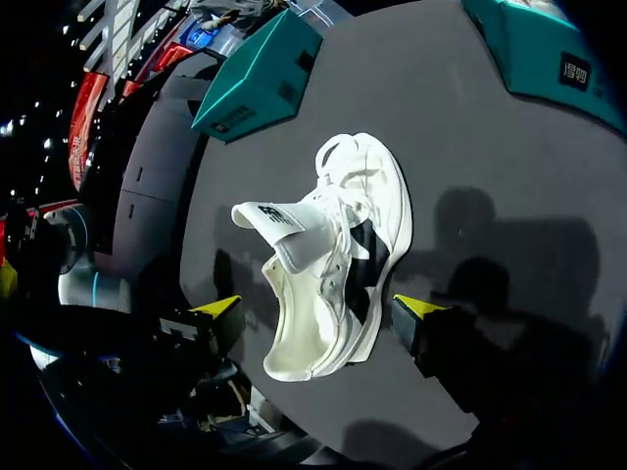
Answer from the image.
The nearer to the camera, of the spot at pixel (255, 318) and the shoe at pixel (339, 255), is the shoe at pixel (339, 255).
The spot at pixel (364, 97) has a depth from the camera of 29 cm.
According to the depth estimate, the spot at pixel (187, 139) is 203 cm from the camera.
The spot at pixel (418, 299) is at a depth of 20 cm.
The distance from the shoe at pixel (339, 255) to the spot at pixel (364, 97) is 27 cm.
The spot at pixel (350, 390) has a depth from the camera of 22 cm.
